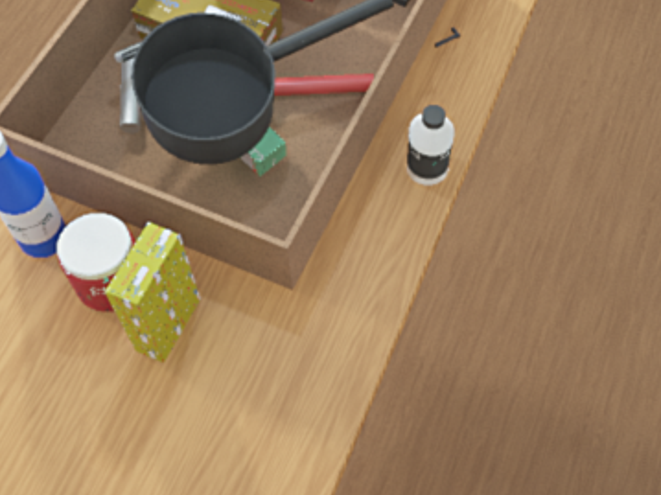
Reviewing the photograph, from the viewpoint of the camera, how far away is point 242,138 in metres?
1.293

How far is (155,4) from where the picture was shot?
1454 mm

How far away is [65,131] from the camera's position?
4.719 ft

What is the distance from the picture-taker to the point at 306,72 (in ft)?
4.846

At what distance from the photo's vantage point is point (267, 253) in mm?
1261

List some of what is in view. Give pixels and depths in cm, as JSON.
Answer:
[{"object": "pot", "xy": [220, 80], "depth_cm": 137.8}]

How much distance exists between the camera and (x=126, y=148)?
142.5 centimetres

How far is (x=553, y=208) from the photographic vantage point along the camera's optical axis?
2.346 metres

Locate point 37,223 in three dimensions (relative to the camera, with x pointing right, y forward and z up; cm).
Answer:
(-34.3, 128.6, 3.0)

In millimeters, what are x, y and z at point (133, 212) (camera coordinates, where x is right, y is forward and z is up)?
(-243, 1337, 45)

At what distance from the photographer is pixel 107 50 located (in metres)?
1.494
